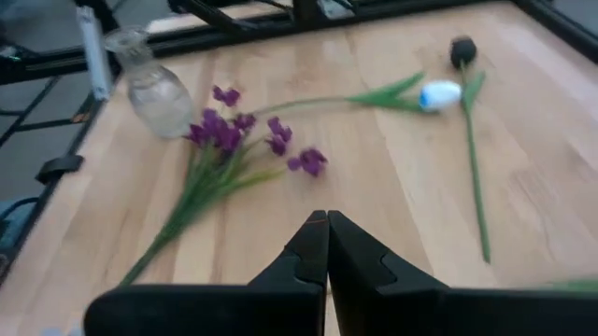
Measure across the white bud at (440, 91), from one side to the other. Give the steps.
Actual size ≈ 3.3 cm
Edge pixels: (440, 80), (440, 108)
Apparent size = 108 - 80 = 28 px
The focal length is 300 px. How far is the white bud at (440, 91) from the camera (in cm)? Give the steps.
Depth = focal length × actual size / apparent size = 300 × 3.3 / 28 = 35.4 cm
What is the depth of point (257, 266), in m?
0.280
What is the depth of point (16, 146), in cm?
190.0
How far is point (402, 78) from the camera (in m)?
0.432
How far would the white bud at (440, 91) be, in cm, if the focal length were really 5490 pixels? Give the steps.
Depth = focal length × actual size / apparent size = 5490 × 3.3 / 28 = 647.0 cm
